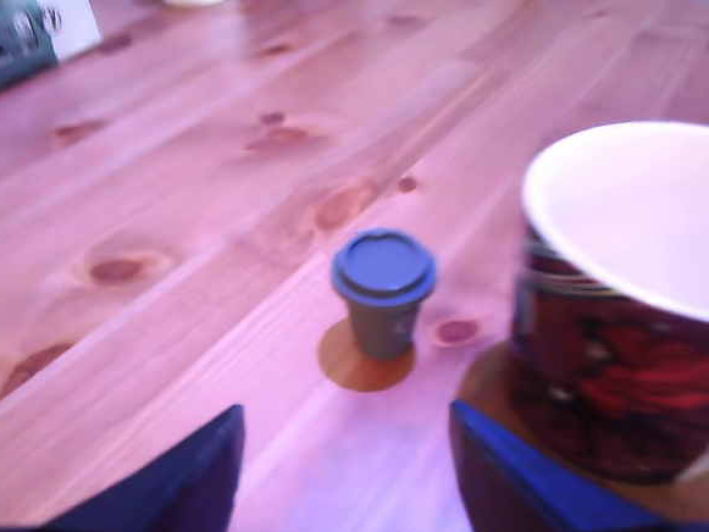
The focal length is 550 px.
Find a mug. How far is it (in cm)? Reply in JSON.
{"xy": [609, 377], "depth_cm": 14.5}
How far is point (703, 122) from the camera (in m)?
0.312
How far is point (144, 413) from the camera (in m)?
0.199
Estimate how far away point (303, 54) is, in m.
0.414
